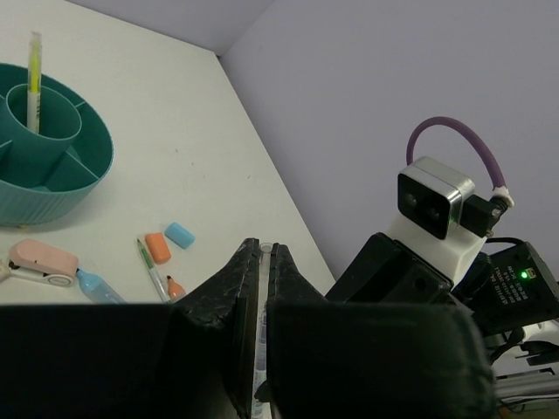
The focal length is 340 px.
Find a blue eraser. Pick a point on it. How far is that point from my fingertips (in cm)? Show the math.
Where the fingertips would meet: at (265, 251), depth ~ 14.9 cm
Blue eraser: at (181, 234), depth ~ 50.2 cm
Ahead = object depth - fingertip depth = 50.2 - 14.9 = 35.3 cm
Right of the fingertips ~ -13.8 cm
Down from the fingertips ~ 1.5 cm
Distance = sqrt(ahead**2 + right**2 + down**2) = sqrt(35.3**2 + (-13.8)**2 + 1.5**2) = 37.9 cm
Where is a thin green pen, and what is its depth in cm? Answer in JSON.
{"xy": [150, 266], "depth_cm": 45.6}
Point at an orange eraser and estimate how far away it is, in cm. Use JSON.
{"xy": [158, 247], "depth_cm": 46.4}
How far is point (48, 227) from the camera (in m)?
0.384
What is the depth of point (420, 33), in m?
0.680
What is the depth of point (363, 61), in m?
0.743
